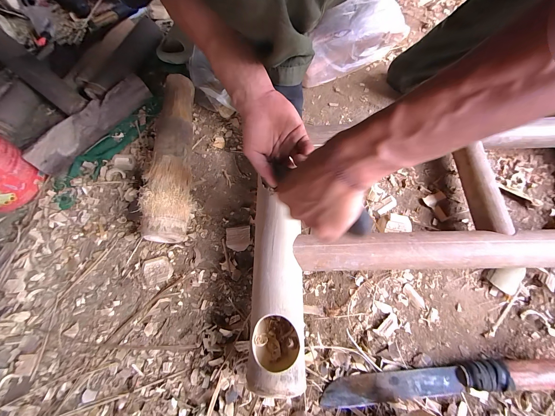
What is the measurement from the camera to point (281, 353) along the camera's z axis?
35.1 centimetres

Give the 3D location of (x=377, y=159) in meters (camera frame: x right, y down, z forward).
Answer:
(0.080, -0.039, 0.190)

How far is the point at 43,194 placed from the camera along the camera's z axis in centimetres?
47.1

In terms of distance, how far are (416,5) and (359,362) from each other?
905 mm

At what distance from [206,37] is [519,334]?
0.634 m

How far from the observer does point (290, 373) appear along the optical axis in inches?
11.47

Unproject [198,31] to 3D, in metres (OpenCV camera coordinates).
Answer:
(-0.100, -0.225, 0.300)

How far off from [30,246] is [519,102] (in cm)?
68.1

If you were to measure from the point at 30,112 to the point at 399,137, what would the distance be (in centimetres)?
80.3

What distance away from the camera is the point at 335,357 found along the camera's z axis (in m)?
0.376

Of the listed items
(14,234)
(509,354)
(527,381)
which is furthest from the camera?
(14,234)

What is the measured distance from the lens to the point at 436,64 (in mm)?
439

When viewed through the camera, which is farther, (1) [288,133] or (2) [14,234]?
(2) [14,234]

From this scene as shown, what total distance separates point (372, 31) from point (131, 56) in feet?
1.906

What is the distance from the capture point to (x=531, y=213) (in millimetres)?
440

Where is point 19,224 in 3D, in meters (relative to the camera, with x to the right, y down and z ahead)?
(-0.492, 0.031, 0.451)

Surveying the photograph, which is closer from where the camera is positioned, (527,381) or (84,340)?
(527,381)

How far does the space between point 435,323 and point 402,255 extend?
5.53 inches

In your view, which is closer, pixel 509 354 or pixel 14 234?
pixel 509 354

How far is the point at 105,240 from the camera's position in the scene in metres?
0.454

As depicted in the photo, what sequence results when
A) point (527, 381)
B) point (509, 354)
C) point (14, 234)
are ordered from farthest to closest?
point (14, 234)
point (509, 354)
point (527, 381)

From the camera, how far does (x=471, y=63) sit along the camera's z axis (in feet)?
0.524

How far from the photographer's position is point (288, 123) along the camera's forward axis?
0.322 metres
